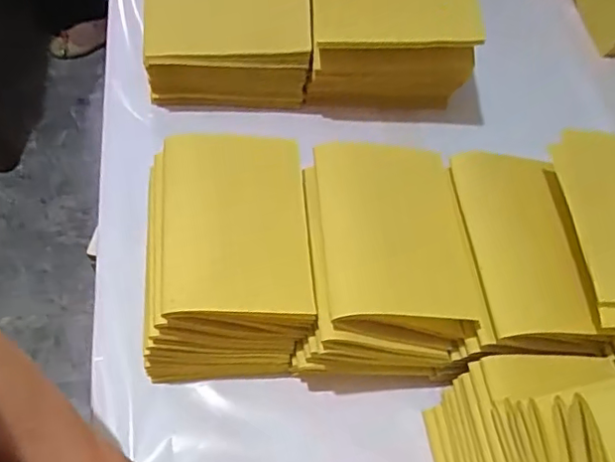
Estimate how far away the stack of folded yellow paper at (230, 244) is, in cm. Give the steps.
Edges: (232, 134), (232, 378)
Actual span ≈ 20.2 cm
Apparent span = 378 - 134 = 244 px
Focal length ≈ 570 px
Depth = focal length * actual span / apparent span = 570 * 20.2 / 244 = 47.2 cm
